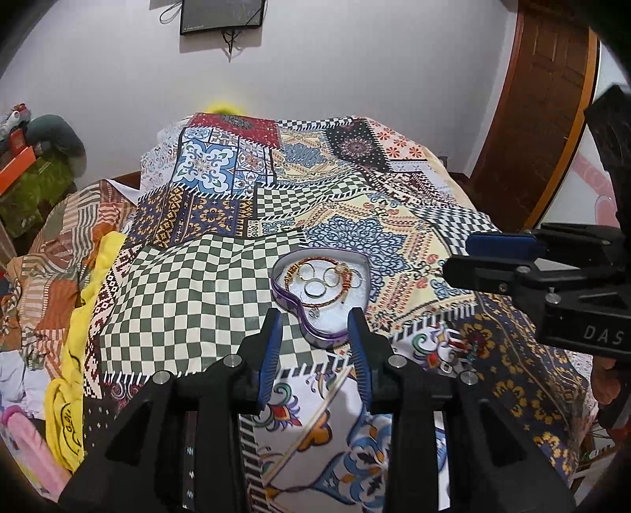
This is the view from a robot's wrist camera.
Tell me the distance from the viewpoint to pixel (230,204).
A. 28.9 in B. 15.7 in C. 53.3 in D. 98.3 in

B

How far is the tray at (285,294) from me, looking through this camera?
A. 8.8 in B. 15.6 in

A

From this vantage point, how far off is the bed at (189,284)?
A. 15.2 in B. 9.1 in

B

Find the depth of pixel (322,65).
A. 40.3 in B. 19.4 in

A

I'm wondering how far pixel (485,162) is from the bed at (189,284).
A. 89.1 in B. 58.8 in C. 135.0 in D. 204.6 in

A

